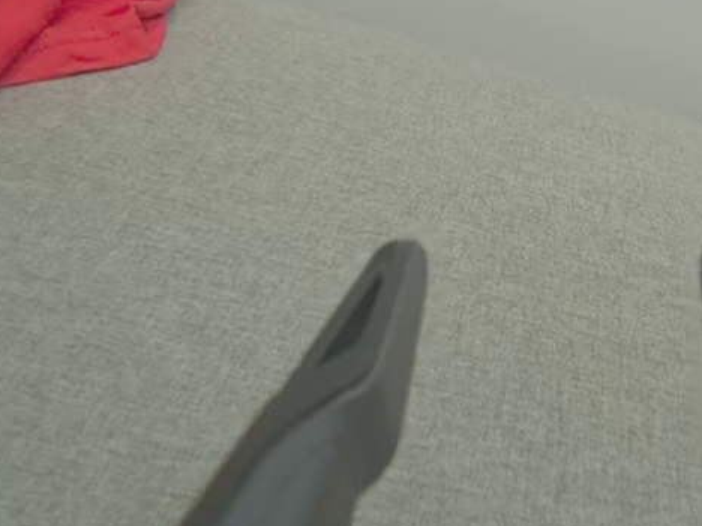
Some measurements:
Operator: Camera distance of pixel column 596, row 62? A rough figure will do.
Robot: 25 inches
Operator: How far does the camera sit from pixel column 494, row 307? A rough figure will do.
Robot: 10 inches
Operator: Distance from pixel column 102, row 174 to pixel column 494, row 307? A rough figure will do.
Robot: 5 inches
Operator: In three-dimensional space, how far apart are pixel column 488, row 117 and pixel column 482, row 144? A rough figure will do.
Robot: 1 inch
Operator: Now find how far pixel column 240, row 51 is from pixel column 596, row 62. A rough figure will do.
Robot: 16 inches
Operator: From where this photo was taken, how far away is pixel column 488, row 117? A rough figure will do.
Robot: 13 inches
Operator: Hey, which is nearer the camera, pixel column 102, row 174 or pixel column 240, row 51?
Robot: Pixel column 102, row 174
